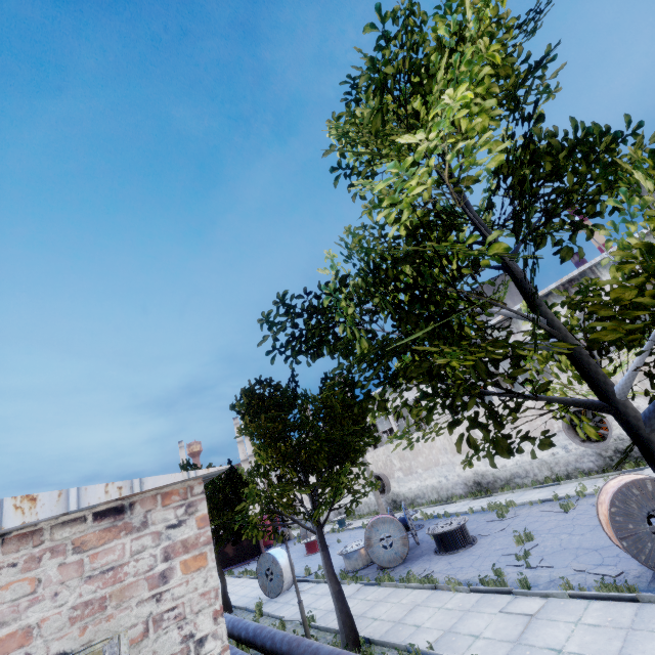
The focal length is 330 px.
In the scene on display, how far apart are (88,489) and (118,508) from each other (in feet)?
1.36

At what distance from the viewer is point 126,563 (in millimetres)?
3248

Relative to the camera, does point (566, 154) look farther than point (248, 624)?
No

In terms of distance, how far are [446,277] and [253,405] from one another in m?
8.65

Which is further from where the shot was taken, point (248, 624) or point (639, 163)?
point (248, 624)

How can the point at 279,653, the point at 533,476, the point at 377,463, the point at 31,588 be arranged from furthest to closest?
the point at 377,463
the point at 533,476
the point at 279,653
the point at 31,588

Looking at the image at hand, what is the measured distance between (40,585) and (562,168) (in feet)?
24.0

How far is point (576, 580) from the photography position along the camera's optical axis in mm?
8836

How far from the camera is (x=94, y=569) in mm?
3113

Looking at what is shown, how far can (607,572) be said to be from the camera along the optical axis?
28.2ft

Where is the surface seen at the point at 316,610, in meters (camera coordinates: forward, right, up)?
(13.36, -0.44, -11.54)

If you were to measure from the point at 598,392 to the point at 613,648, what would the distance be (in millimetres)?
6133

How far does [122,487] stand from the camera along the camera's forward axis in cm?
334

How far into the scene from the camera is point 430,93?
3842mm

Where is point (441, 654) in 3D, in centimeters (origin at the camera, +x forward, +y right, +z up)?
(761, 265, -759)

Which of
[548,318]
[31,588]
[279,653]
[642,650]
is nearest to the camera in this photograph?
[31,588]

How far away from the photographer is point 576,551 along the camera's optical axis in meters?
10.4

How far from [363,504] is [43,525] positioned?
34.0 meters

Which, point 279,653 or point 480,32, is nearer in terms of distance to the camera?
point 480,32

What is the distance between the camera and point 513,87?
3.81 metres

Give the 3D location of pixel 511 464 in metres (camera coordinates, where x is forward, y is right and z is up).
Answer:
(21.39, 12.00, -8.92)

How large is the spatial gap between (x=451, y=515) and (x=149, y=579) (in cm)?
2200

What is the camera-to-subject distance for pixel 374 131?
344 cm
